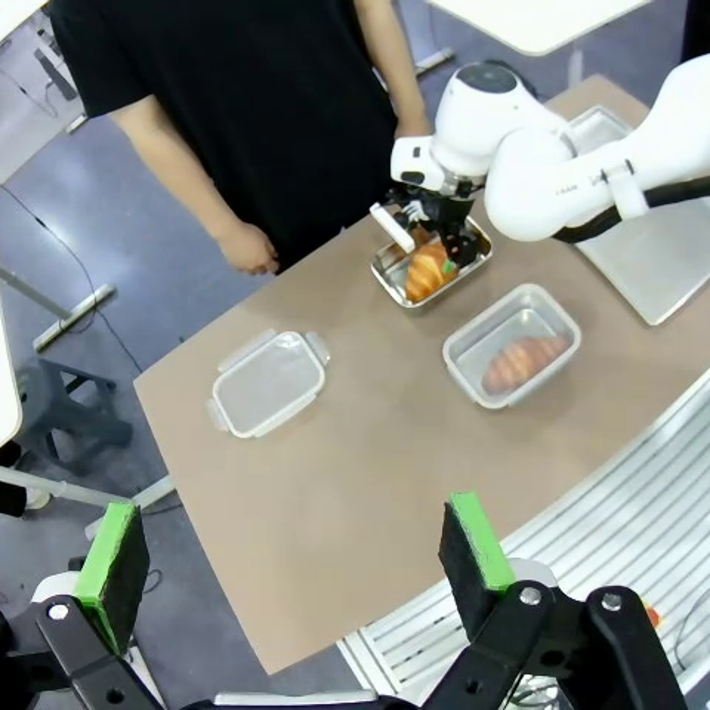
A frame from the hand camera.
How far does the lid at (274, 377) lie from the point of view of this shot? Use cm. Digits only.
91.1

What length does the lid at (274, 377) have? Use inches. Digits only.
8.9

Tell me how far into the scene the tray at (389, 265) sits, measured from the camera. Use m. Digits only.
0.896

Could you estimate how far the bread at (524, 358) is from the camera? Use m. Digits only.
0.738

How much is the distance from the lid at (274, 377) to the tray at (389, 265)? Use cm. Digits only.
27.5

